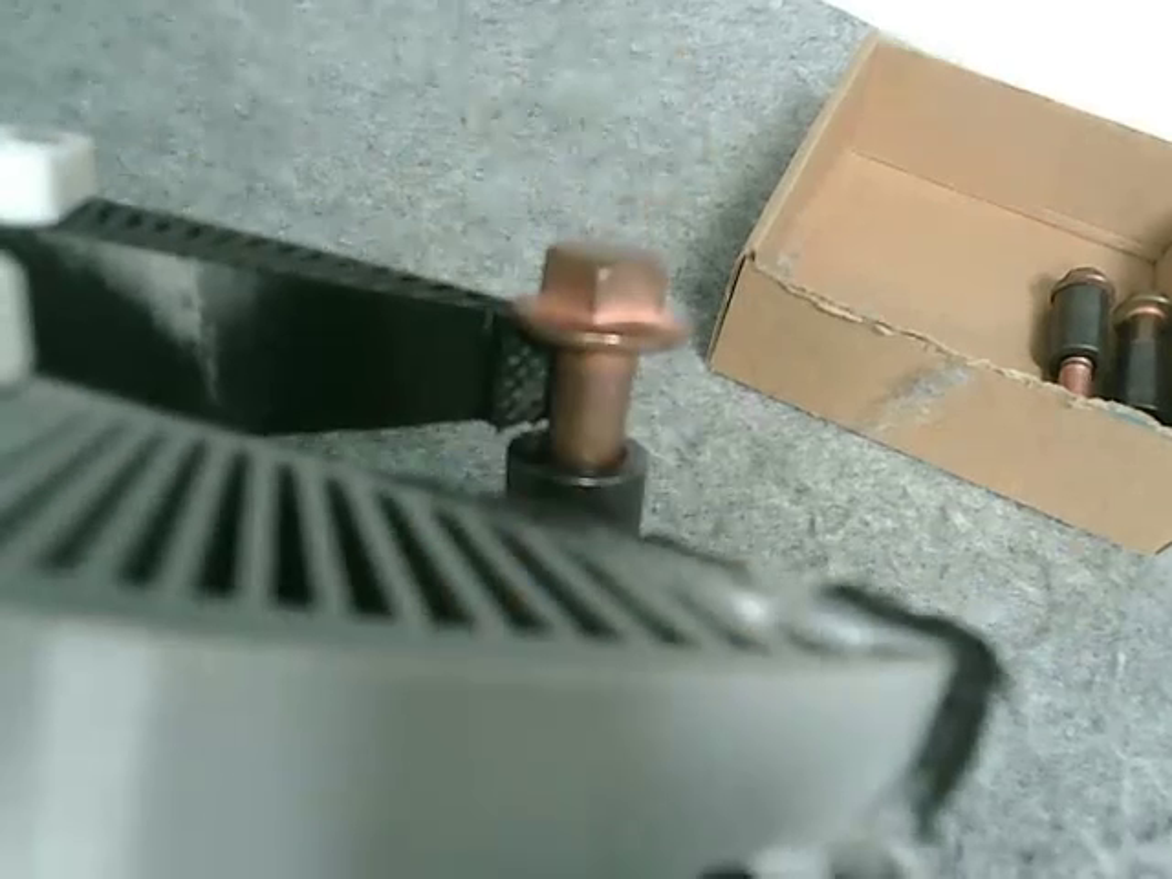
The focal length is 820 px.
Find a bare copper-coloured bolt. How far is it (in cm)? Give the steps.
Position in the image: (599, 310)
Edges: (581, 242), (625, 419)
Apparent size = sqrt((625 - 581)^2 + (419 - 242)^2) = 182 px
True size: about 2.0 cm
Depth = focal length * true size / apparent size = 820 * 2.0 / 182 = 9.0 cm
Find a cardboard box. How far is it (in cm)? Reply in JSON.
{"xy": [942, 193], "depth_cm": 34.5}
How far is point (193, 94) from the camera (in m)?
0.329
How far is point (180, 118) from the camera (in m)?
0.320
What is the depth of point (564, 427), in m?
0.092
